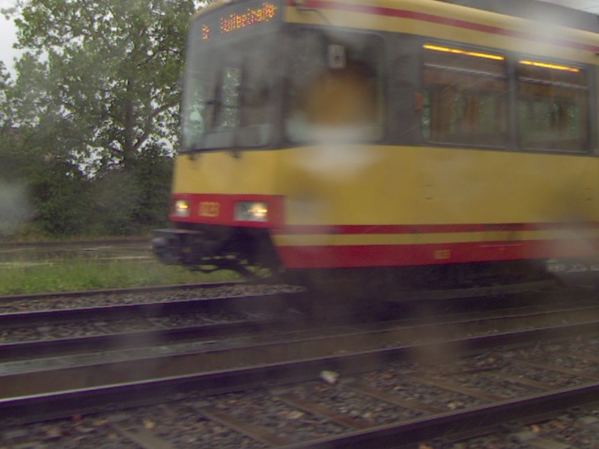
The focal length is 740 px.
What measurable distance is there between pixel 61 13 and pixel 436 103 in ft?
67.2

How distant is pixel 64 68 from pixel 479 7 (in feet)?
65.5

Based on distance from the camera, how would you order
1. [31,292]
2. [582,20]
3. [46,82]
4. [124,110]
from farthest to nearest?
[124,110] > [46,82] > [582,20] > [31,292]

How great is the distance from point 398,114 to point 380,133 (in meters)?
0.63

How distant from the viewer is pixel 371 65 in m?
8.06

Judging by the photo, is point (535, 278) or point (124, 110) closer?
point (535, 278)

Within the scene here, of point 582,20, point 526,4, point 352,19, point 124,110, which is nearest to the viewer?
point 352,19

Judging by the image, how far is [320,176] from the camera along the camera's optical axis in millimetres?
8039

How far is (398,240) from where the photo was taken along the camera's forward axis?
842cm

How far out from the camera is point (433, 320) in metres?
8.00

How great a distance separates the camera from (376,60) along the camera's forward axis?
26.8 ft

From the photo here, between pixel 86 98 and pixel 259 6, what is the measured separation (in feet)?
61.6

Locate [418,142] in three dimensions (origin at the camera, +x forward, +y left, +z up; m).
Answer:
(8.47, -1.27, 0.88)

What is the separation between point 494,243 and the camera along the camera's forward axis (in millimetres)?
9323

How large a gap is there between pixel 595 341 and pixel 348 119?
10.3 ft

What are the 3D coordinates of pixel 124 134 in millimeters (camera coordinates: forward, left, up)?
(29159, 7084, 3513)

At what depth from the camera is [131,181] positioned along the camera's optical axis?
1104 inches

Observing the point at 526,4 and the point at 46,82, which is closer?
the point at 526,4

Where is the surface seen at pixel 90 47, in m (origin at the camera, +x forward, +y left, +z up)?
(29.86, 8.77, 7.19)

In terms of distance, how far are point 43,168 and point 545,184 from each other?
69.3ft

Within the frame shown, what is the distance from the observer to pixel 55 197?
2596 cm

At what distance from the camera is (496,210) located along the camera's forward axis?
9.19m

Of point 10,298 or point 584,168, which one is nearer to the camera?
point 10,298
